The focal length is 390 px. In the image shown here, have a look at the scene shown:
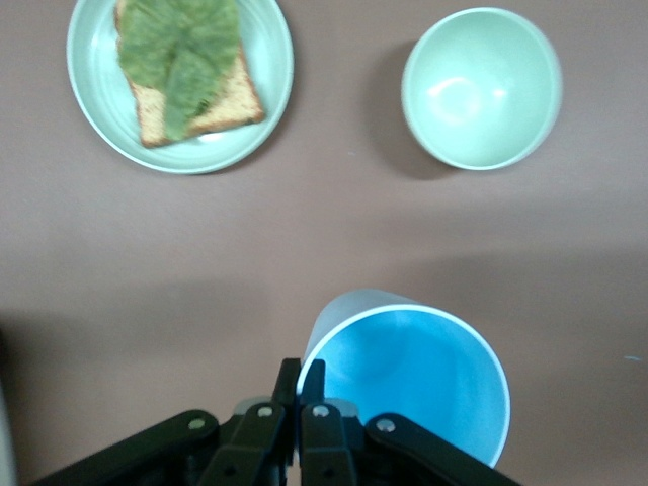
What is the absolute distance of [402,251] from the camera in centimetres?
40.3

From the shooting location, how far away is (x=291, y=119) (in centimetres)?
38.3

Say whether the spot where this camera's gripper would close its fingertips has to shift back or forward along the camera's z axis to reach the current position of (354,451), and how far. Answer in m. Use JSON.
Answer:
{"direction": "back", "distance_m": 0.058}

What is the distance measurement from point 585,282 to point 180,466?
443mm

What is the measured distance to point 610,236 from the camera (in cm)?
41.0

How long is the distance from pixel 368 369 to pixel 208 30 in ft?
1.023

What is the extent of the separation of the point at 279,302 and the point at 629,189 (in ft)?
1.250

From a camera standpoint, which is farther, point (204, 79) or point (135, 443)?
point (204, 79)

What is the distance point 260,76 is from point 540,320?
381 millimetres

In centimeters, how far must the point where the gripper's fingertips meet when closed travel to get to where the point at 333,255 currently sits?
24.3

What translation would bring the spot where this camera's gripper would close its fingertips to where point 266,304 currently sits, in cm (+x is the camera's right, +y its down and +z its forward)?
(-5.2, -0.4, 23.9)

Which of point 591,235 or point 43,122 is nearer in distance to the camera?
point 43,122

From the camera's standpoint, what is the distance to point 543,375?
42.5 cm

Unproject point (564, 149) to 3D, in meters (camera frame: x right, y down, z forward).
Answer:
(0.242, -0.100, 0.397)

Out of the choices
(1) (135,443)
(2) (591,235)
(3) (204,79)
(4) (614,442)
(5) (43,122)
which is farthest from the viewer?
(4) (614,442)

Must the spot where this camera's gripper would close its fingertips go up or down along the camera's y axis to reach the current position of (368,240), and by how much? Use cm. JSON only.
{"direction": "up", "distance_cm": 6.9}

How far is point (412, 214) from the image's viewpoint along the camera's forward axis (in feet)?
1.307

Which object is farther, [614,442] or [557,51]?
[614,442]

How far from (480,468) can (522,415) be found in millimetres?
405

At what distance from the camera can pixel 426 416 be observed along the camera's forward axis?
0.181 m

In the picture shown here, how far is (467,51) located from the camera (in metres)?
0.359

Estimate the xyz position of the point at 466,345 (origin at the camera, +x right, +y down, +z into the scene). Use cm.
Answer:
(5.8, 4.1, 16.3)

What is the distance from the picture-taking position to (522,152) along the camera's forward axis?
34.2cm

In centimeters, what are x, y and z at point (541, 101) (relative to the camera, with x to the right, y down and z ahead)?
(19.0, -12.9, 34.6)

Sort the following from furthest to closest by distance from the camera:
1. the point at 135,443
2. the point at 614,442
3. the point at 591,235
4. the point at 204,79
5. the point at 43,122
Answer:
the point at 614,442, the point at 591,235, the point at 43,122, the point at 204,79, the point at 135,443

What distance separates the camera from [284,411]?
11.8 cm

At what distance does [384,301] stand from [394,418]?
0.050m
